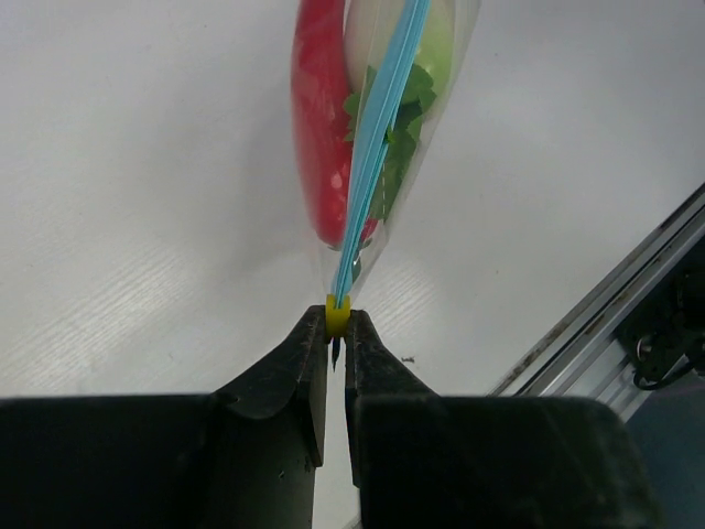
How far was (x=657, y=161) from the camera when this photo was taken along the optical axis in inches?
17.68

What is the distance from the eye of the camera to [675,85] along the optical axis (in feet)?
1.52

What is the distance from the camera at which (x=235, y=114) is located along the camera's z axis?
0.32 meters

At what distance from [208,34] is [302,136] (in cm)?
18.7

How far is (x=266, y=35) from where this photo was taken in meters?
0.33

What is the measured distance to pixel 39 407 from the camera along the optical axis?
3.4 cm

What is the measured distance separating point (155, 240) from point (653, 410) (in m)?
0.49

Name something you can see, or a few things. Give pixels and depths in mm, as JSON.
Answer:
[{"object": "light-blue zip strip", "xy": [380, 132], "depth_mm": 148}, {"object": "red chili", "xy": [317, 120], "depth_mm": 191}]

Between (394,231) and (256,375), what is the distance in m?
0.28

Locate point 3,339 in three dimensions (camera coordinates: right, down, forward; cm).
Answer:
(-22.6, 4.5, 27.4)

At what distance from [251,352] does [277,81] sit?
0.21m

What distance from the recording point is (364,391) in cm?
7.9

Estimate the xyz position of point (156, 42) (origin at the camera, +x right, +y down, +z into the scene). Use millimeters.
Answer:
(-144, -165, 309)

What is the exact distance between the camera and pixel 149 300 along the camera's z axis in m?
0.30

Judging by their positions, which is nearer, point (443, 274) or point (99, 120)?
point (99, 120)

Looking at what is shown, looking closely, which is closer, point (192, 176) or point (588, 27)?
point (192, 176)

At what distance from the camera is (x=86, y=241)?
291 mm

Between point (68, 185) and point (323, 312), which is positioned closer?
point (323, 312)
